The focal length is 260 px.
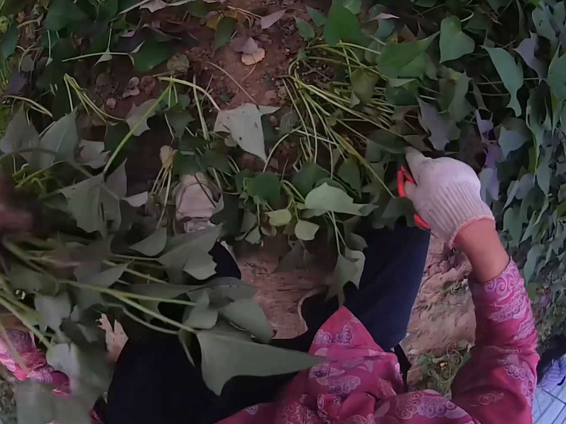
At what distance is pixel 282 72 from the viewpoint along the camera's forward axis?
0.35 metres

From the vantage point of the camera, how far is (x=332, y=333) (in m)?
0.37

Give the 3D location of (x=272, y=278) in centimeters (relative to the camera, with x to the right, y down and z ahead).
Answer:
(-2.5, 15.9, 61.4)

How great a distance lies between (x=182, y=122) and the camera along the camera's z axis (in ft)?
0.88

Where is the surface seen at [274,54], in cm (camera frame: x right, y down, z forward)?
(-1.1, -23.0, 33.3)

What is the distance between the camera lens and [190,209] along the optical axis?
416 mm

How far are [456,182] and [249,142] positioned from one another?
9.10 inches

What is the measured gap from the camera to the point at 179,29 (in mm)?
256

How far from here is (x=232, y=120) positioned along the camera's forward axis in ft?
0.89

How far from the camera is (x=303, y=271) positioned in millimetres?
602

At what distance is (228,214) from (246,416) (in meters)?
0.29

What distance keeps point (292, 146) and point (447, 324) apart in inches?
36.35

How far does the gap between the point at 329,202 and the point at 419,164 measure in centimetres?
12.7

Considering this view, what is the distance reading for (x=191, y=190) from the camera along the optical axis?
0.41 metres

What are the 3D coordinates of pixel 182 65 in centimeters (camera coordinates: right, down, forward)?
(-12.0, -17.7, 26.4)

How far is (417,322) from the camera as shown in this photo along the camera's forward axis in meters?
0.78
